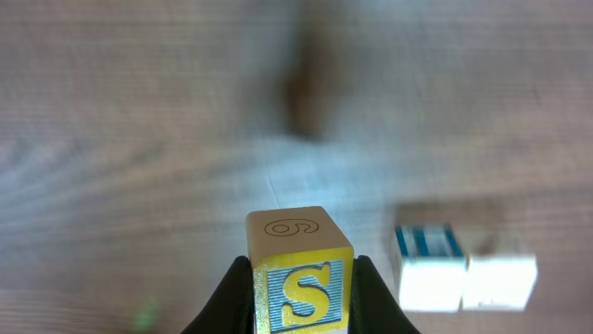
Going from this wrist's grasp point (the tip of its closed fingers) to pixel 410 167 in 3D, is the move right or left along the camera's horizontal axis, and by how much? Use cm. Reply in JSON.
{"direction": "right", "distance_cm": 5.8}

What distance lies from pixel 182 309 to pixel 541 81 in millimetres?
257

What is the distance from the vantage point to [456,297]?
0.151 meters

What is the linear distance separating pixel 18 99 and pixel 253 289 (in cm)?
16.3

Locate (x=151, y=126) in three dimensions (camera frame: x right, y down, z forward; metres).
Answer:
(-0.075, -0.021, 0.154)

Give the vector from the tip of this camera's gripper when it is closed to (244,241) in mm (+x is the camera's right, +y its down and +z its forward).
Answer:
(-32, 12, 90)

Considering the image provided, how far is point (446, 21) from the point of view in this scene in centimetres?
12.0

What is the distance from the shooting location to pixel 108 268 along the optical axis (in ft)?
0.686

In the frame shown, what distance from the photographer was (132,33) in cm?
13.3

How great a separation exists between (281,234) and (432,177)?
9.5cm

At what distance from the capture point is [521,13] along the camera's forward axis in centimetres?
11.7

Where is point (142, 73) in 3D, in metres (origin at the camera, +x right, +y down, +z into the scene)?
(-0.073, -0.044, 0.141)

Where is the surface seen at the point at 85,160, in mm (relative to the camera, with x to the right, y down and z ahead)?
(-119, -4, 167)

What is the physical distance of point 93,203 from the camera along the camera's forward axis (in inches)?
7.16

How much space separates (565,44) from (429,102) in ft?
0.179

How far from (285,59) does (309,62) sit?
0.035ft

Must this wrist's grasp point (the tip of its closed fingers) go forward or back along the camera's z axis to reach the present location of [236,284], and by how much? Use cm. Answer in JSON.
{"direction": "back", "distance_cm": 2.0}

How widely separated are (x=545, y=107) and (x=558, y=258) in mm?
96

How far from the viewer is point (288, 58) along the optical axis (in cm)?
13.2

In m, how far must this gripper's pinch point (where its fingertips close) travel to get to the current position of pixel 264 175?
0.075

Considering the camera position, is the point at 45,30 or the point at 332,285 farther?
the point at 45,30

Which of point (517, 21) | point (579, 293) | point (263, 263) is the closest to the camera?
point (263, 263)

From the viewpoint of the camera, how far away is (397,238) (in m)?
0.162

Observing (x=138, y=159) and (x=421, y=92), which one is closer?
(x=421, y=92)

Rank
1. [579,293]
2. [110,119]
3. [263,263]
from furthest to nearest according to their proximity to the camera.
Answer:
[579,293] → [110,119] → [263,263]

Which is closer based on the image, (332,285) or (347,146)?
(332,285)

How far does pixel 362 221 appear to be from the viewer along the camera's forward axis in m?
0.170
